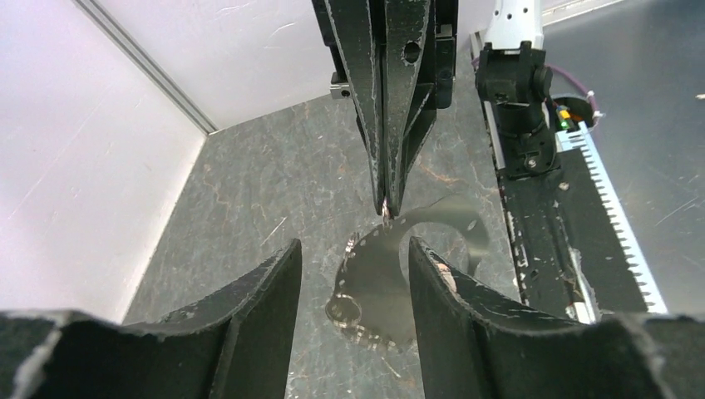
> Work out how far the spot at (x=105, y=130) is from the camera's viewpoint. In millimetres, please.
754
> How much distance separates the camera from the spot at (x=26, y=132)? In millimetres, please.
625
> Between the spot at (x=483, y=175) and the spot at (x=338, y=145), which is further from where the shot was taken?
spot at (x=338, y=145)
